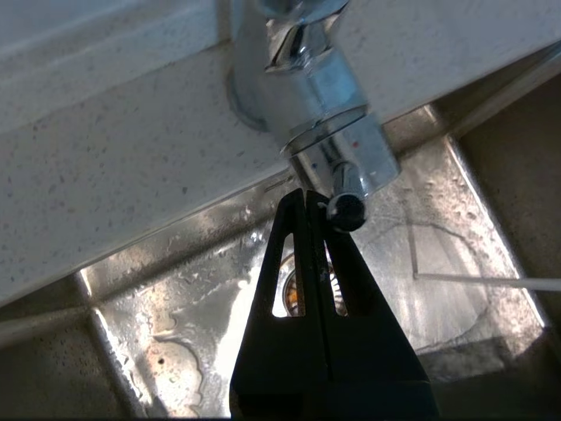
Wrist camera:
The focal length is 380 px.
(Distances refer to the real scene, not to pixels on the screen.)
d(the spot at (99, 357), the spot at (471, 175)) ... 411 mm
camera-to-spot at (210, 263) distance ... 368 mm
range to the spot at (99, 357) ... 345 mm
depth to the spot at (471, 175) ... 405 mm
